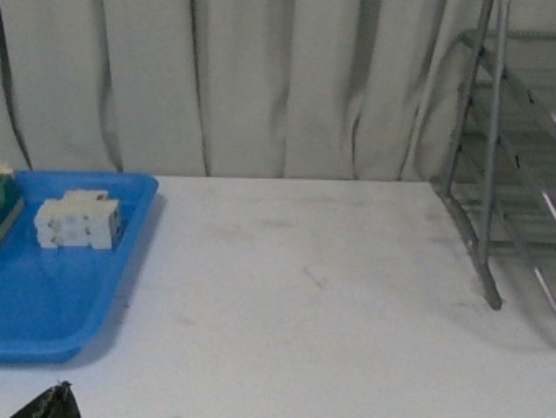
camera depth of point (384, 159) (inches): 31.6
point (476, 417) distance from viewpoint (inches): 18.2
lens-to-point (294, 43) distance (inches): 27.8
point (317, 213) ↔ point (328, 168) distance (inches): 3.4
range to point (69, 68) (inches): 28.8
